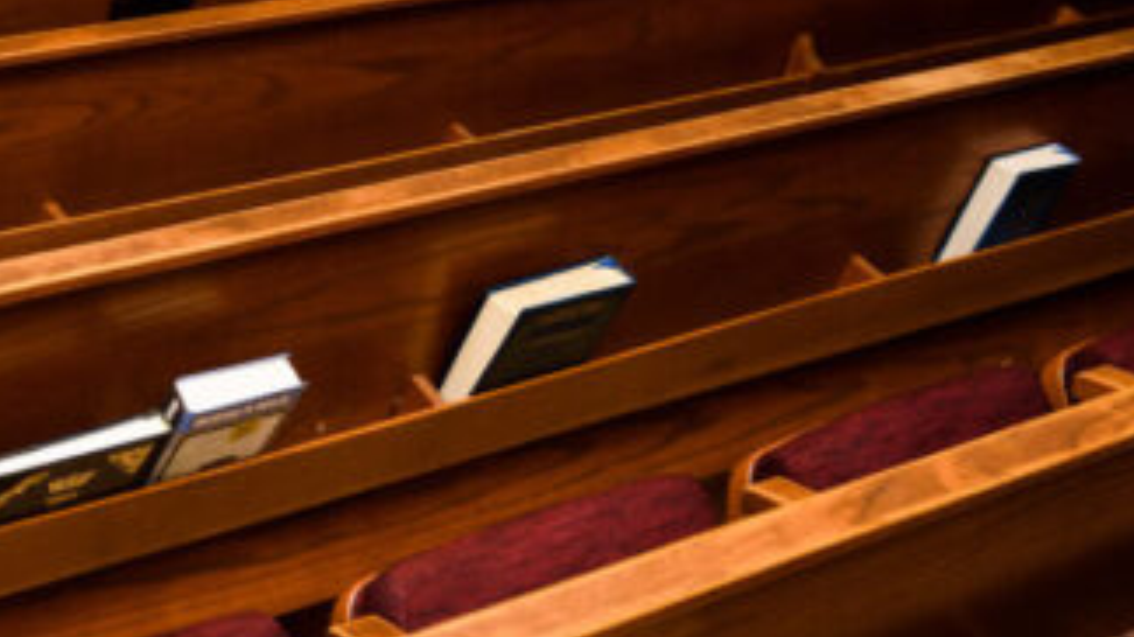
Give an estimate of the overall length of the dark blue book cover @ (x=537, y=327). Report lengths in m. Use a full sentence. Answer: The estimate for the length of the dark blue book cover @ (x=537, y=327) is 0.23 m.
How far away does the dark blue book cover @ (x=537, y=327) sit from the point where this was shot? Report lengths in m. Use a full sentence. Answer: The dark blue book cover @ (x=537, y=327) is at a depth of 2.97 m.
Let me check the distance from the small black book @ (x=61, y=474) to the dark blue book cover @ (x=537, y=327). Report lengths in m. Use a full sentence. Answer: Measured point to point, the small black book @ (x=61, y=474) and the dark blue book cover @ (x=537, y=327) are 0.57 m apart.
